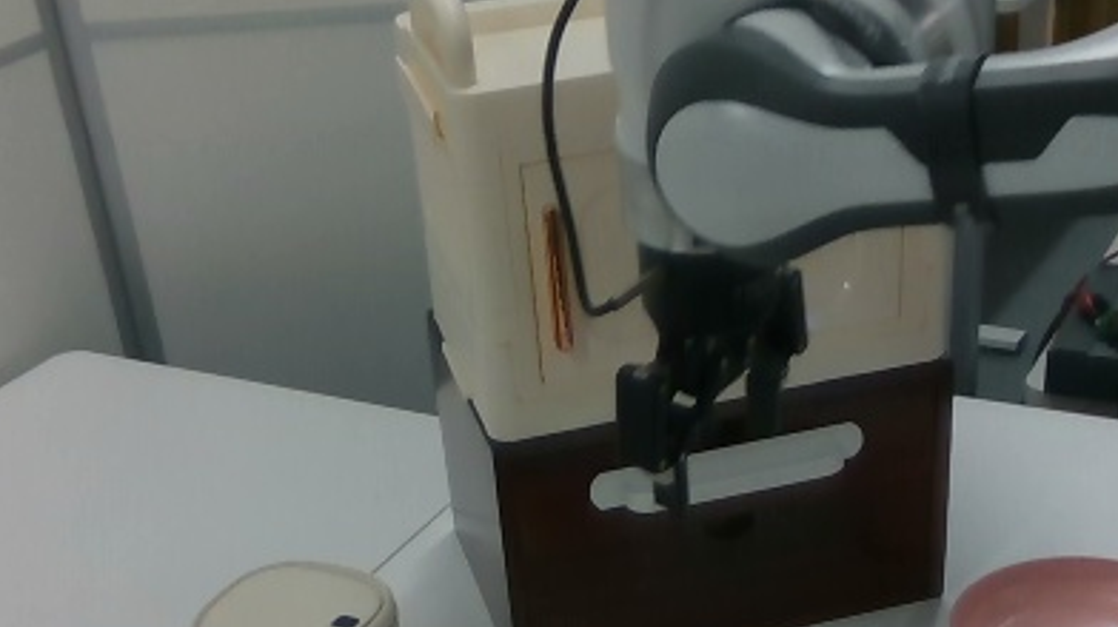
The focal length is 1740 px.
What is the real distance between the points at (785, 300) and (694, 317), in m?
0.096
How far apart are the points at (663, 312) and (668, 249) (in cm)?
3.3
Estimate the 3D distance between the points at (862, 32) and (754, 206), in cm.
9.2
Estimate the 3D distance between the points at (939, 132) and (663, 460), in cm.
30.8
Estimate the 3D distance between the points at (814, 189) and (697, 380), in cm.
24.3
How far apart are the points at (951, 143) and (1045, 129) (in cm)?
3.8
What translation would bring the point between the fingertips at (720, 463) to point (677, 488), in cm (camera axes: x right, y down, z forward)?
-2.8, 1.7, -4.1
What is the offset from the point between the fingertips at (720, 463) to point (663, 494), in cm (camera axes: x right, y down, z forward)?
-3.6, 2.0, -3.7
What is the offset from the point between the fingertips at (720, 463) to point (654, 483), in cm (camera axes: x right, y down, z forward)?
-4.1, 1.4, -4.1
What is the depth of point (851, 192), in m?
0.721
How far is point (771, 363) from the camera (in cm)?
100.5
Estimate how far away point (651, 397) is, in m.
0.933
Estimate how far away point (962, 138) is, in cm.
68.5
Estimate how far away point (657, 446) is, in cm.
95.2
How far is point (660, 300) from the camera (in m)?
0.934
